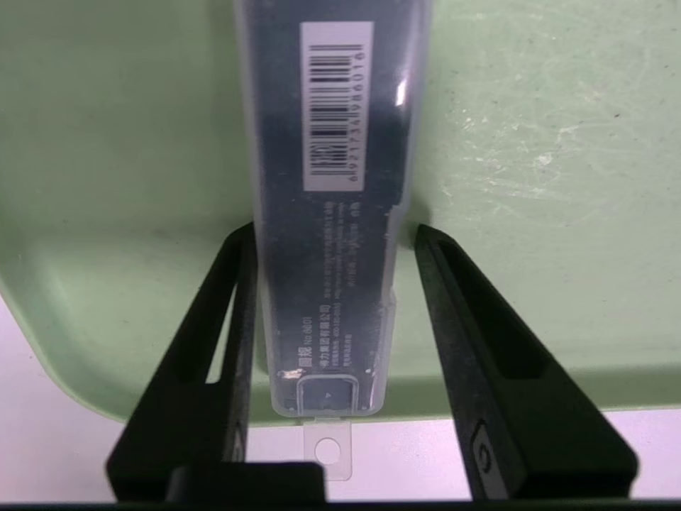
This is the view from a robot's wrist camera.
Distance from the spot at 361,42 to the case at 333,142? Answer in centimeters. 1.9 cm
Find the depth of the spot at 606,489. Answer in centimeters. 6.6 cm
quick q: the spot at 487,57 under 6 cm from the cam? Nope
